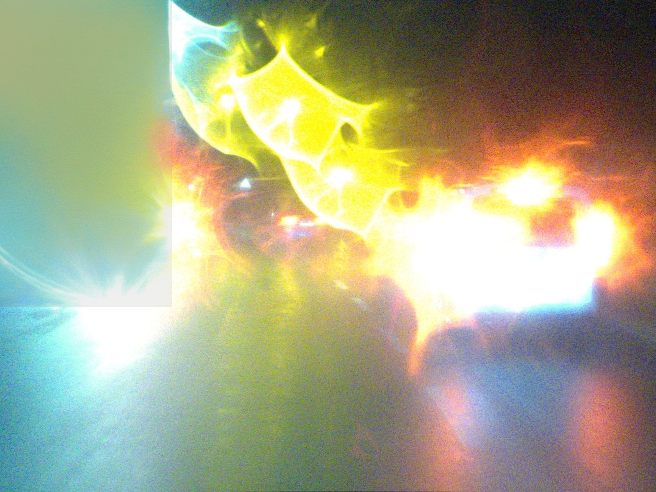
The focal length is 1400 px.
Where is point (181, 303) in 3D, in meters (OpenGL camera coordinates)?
(-5.66, -2.22, -54.51)

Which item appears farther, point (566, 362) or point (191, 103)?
point (191, 103)

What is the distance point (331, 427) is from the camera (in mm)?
9810

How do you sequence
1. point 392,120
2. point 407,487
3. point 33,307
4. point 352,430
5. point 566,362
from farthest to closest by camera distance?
point 392,120 > point 33,307 > point 566,362 > point 352,430 > point 407,487

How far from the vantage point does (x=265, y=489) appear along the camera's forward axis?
7.93 m

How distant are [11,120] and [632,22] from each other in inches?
738

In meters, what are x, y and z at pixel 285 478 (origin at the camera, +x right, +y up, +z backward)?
(-0.25, -1.34, -8.15)

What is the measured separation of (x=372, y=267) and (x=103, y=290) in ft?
134

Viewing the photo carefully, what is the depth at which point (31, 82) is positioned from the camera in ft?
71.9

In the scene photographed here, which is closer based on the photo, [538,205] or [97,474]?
[97,474]

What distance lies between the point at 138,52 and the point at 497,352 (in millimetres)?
41560

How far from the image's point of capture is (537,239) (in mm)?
14363

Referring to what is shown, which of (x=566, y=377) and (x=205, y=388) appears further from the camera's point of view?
(x=566, y=377)

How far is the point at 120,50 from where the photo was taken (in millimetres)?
53942

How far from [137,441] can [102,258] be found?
45.4 metres

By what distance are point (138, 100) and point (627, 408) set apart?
41409 mm

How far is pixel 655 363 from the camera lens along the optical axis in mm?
14323

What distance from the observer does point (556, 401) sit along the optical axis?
14.3 metres

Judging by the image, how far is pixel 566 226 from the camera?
14.5m

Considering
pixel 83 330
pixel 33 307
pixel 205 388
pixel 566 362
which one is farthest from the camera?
pixel 83 330

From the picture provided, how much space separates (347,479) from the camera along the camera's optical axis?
27.3 feet

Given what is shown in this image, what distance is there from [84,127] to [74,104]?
0.93 metres

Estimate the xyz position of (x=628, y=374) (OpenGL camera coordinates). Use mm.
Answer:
(3086, -1304, -14394)
